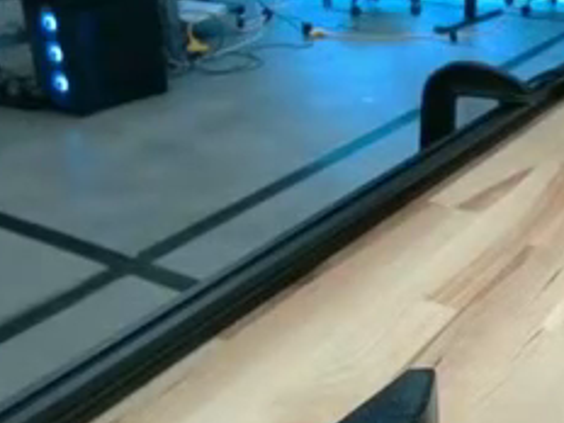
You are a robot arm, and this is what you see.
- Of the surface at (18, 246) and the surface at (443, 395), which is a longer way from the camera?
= surface at (18, 246)
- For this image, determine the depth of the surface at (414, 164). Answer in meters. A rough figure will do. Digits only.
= 0.6
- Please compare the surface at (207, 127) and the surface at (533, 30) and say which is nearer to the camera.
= surface at (207, 127)
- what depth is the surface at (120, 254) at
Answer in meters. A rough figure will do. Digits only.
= 2.4
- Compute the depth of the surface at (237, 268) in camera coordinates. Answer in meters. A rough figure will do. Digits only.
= 0.4
